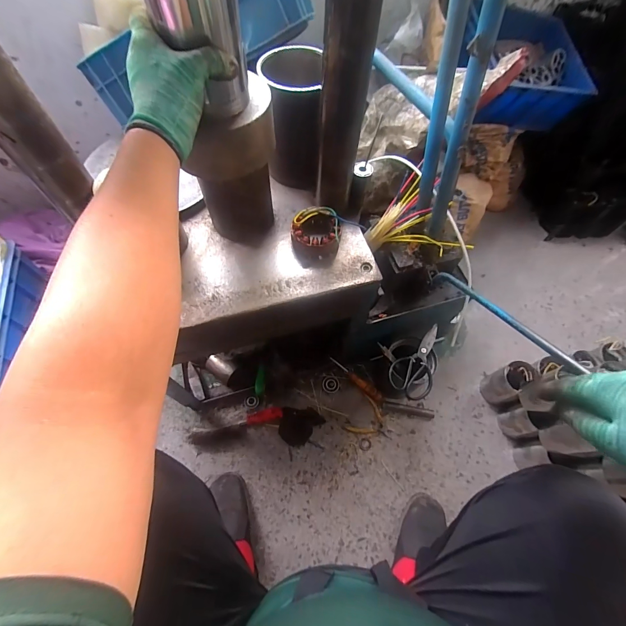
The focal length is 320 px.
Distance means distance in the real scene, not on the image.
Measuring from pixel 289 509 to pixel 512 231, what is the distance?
118.1 centimetres

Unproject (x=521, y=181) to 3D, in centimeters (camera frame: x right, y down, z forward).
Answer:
(78.0, -49.2, 120.2)

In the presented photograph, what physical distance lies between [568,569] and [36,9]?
4.305 feet

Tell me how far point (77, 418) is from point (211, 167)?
375mm

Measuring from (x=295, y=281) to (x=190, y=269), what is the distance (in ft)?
0.585

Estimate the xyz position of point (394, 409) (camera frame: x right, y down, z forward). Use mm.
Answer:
(224, 264, 881)

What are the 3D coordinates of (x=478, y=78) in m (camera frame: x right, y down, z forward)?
(0.218, -0.309, 0.424)

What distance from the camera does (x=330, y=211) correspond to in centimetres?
56.2

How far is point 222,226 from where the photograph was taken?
1.838ft

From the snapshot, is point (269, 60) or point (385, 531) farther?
point (385, 531)

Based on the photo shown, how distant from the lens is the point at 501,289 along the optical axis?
1098 mm

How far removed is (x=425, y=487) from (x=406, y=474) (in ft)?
0.165

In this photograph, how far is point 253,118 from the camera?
0.396m

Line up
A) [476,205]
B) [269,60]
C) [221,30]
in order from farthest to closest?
[476,205] → [269,60] → [221,30]

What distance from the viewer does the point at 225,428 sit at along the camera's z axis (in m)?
0.828

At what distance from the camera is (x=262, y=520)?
2.470 ft

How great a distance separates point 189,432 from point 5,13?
0.994 meters

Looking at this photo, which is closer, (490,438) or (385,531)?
(385,531)

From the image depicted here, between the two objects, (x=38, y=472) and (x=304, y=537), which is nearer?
(x=38, y=472)

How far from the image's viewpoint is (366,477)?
2.636ft

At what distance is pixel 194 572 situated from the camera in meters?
0.363

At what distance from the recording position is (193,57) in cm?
30.6

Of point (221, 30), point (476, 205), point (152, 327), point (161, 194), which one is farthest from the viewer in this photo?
point (476, 205)
